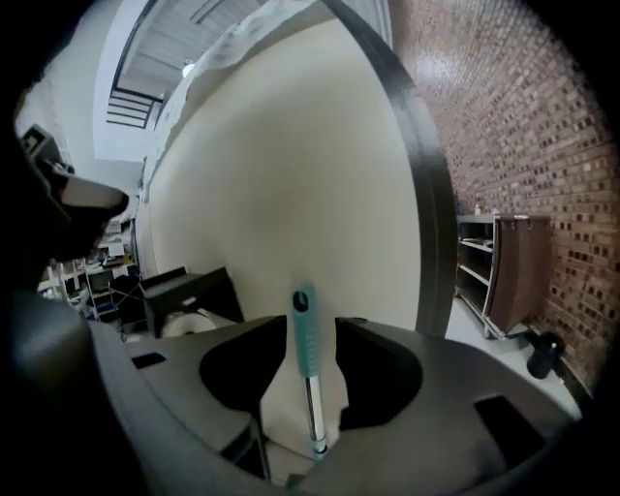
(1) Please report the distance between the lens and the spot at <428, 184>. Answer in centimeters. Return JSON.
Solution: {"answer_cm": 9}
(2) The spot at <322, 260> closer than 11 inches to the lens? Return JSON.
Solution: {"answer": true}
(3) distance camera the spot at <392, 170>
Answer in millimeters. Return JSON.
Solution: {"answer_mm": 95}
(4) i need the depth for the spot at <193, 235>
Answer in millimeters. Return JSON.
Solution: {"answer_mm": 231}
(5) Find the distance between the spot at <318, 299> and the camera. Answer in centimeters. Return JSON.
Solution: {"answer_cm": 14}
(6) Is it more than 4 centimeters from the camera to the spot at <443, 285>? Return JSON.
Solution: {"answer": true}
